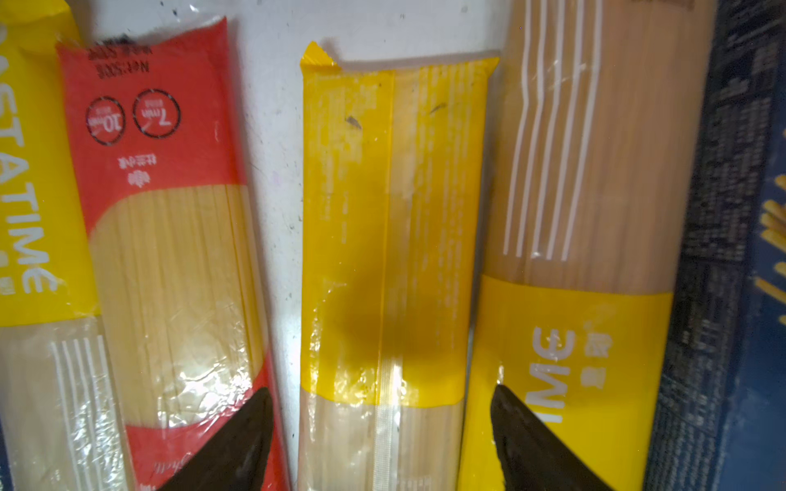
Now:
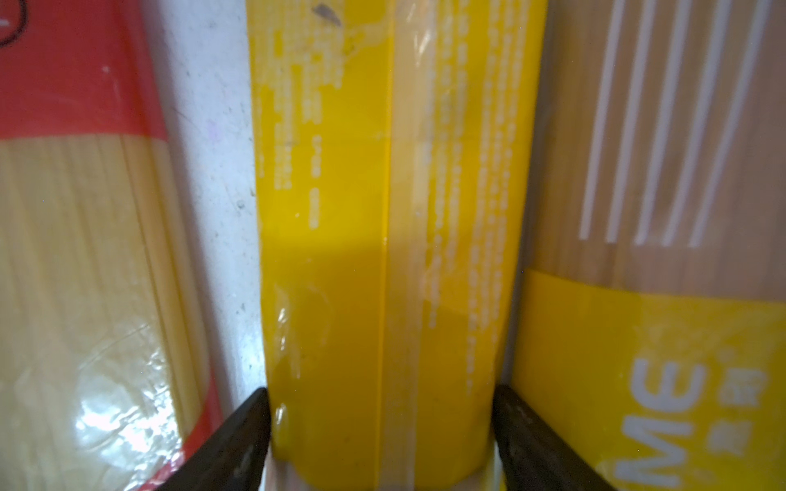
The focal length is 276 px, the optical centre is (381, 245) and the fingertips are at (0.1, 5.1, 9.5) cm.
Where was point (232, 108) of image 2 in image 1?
[288, 164]
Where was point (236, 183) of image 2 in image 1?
[289, 212]
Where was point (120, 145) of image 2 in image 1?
[224, 190]
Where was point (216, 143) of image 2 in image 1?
[277, 186]
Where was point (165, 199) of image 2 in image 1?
[246, 223]
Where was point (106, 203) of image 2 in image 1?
[215, 226]
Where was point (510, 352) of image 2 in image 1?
[472, 327]
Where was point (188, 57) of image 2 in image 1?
[262, 131]
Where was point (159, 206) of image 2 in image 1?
[243, 227]
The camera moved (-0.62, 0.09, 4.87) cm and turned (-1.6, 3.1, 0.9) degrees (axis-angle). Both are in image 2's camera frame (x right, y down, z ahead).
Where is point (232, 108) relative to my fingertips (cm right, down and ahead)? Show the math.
Match in image 1: (288, 164)
Lens distortion: small
With the camera's turn undone = (288, 164) rotated by (1.6, -3.1, -0.9) degrees = (269, 155)
Disparity in y = 155 - 108 = 47 px
Pixels from centre = 155 - 245 = -90 px
Depth = (focal length * move down - pixels from centre * move ahead) / disparity = (276 * 0.09 - (-90) * 4.87) / 47 = (24.84 - (-438.3)) / 47 = 463.14 / 47 = 9.9 cm
Right of the camera ~ -5.3 cm
Down from the camera ~ -4.6 cm
From the fingertips = (right, down, depth) - fingertips = (-5.3, -4.6, 9.9) - (0.1, 5.1, 9.5) = (-5.4, -9.7, 0.4) cm
Would closing now pinch that exact spot? no
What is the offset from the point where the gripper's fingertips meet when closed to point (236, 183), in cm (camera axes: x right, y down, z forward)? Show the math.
Match in image 1: (289, 212)
Lens distortion: small
With the camera's turn undone = (289, 212) rotated by (1.6, -3.1, -0.9) degrees = (271, 205)
Disparity in x = 271 - 236 = 35 px
Pixels from centre = 271 - 381 = -110 px
Depth = (focal length * move right - pixels from centre * move ahead) / disparity = (276 * (-0.62) - (-110) * 4.87) / 35 = (-171.12 - (-535.7)) / 35 = 364.58 / 35 = 10.4 cm
Right of the camera ~ -5.4 cm
Down from the camera ~ -2.2 cm
From the fingertips = (right, down, depth) - fingertips = (-5.4, -2.2, 10.4) - (0.1, 5.1, 9.5) = (-5.5, -7.3, 0.9) cm
Would closing now pinch that exact spot? no
